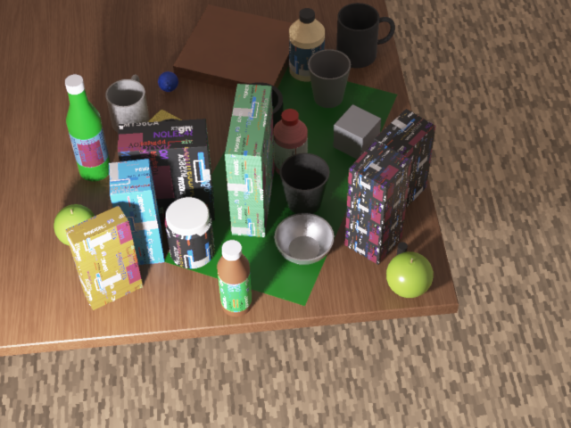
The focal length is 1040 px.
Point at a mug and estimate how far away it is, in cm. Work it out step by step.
Position in the image: (363, 39)
Edge pixels: (344, 53), (375, 10)
Span in the image = sqrt((375 - 344)^2 + (53 - 10)^2) = 53 px
Physical span ≈ 10.5 cm
Distance from the camera = focal length * physical span / span in the image = 1040 * 10.5 / 53 = 206.0 cm
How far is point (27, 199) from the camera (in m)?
1.901
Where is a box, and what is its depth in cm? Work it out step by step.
Position in the image: (250, 160)
Edge pixels: (249, 85), (249, 235)
Span in the image = 235 - 85 = 150 px
Physical span ≈ 26.6 cm
Distance from the camera = focal length * physical span / span in the image = 1040 * 26.6 / 150 = 184.4 cm
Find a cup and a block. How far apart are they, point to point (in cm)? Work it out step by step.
Cup: pixel (328, 77), depth ≈ 204.4 cm
Block: pixel (356, 131), depth ≈ 190.8 cm
Offset across the image ≈ 12.6 cm
Depth offset = 204.4 - 190.8 = 13.6 cm
Straight-line distance = sqrt(offset across the image^2 + depth offset^2) = sqrt(12.6^2 + 13.6^2) = 18.5 cm
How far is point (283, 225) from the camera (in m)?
1.816
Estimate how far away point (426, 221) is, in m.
1.858
